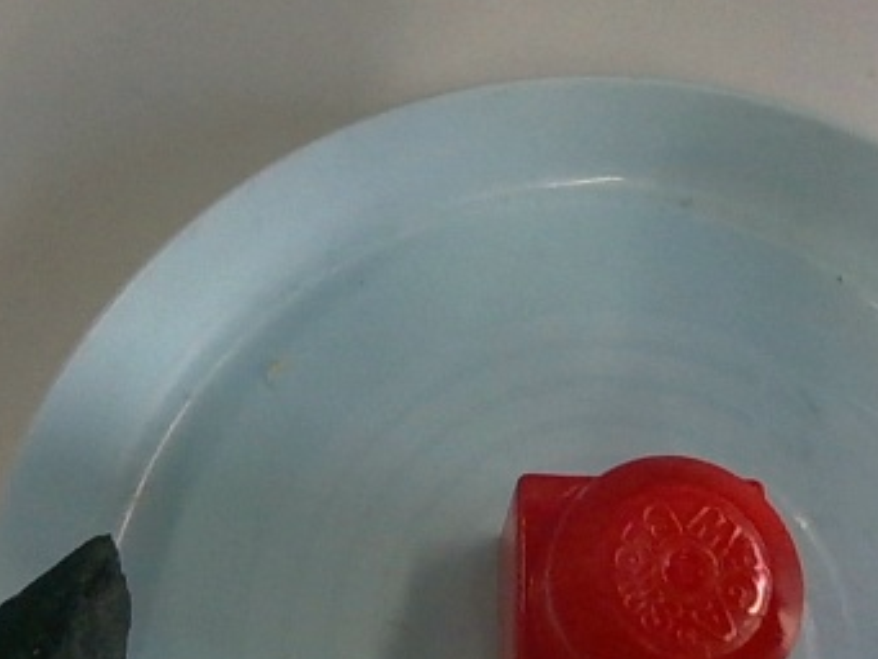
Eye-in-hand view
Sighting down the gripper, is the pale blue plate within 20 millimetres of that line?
Nope
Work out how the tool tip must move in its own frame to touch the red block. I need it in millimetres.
Right: 11 millimetres, down: 6 millimetres and forward: 2 millimetres
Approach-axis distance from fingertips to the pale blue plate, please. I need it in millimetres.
66 millimetres
